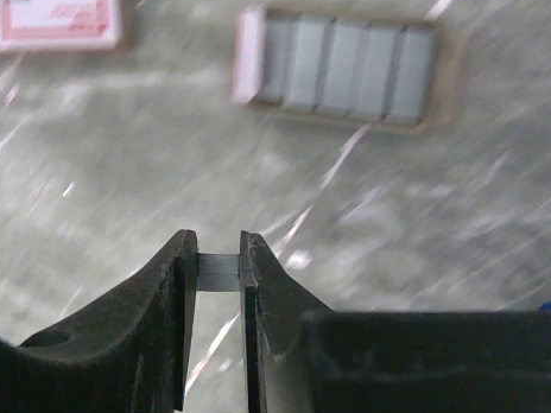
From the camera, how far is pixel (439, 258)? (in cm) About 22.3 cm.
distance camera pixel (261, 118)
(in cm) About 21.4 cm.
How far is pixel (550, 62) located from pixel (514, 135)? (in cm) About 3.1 cm.
Would you say pixel (51, 52) sits under 10 cm away from the camera? (yes/no) No.
pixel (514, 135) further than 12 cm from cam
(yes/no) Yes.
So how far away from us is pixel (550, 62) in this picture? (in cm) About 20.4 cm.
